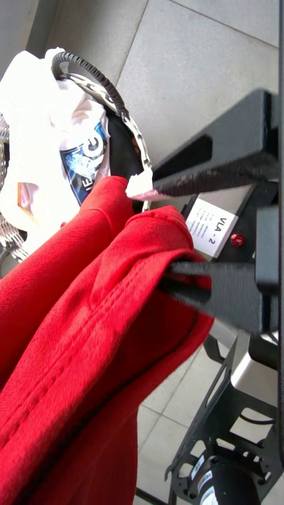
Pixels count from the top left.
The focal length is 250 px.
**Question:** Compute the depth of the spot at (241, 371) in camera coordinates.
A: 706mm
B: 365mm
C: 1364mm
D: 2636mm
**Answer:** B: 365mm

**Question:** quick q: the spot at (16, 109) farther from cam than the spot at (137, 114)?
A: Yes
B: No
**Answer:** B: No

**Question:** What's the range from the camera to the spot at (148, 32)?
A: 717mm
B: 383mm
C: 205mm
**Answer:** A: 717mm

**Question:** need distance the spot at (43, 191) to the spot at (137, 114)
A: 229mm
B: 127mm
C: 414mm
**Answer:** C: 414mm

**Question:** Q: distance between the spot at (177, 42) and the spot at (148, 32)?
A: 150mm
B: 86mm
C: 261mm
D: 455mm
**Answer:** B: 86mm

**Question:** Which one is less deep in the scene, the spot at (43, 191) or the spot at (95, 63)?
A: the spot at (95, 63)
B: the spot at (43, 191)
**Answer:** B: the spot at (43, 191)

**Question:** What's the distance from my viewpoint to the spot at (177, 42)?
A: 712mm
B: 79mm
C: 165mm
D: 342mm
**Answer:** A: 712mm

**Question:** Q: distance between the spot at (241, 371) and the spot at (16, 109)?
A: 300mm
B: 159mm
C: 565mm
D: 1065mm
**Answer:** C: 565mm

